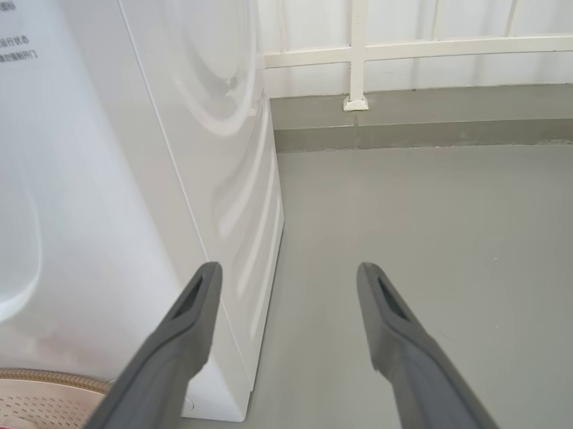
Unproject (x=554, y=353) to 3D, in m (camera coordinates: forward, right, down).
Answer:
(0.494, 0.404, 0.209)

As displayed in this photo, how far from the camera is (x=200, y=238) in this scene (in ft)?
0.97

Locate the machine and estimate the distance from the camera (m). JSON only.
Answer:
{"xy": [111, 176], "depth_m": 0.200}

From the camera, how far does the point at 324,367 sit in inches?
20.10

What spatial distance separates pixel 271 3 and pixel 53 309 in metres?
1.10

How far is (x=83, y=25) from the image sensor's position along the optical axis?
0.17 meters

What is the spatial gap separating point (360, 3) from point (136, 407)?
3.732 ft

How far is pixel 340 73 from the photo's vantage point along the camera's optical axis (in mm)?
1196

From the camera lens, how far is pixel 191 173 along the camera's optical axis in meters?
0.28

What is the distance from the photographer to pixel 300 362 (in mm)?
519

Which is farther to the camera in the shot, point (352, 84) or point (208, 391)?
point (352, 84)

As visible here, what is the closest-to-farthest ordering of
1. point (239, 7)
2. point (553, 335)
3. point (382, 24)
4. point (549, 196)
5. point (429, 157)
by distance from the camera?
point (239, 7), point (553, 335), point (549, 196), point (429, 157), point (382, 24)

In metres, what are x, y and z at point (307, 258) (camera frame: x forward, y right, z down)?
(0.708, 0.042, 0.093)

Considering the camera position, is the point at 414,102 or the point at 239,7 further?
the point at 414,102

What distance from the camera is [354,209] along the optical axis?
833 millimetres

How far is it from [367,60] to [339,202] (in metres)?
0.52

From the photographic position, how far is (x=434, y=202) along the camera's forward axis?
2.713ft

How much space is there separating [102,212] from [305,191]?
2.351 feet
